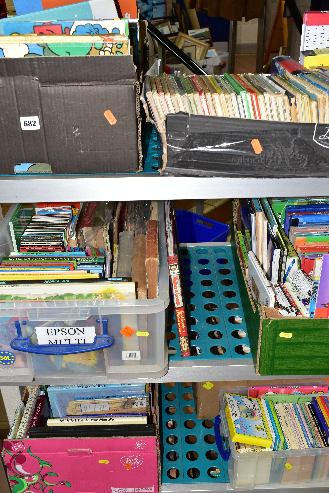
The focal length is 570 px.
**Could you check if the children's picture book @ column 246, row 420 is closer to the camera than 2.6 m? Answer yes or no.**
Yes.

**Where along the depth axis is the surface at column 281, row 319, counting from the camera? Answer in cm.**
92.5 cm.

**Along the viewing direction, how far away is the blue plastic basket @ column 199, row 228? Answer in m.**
1.763 m.

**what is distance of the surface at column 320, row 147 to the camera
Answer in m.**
0.837 m.

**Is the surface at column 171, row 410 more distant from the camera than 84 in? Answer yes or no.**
No.

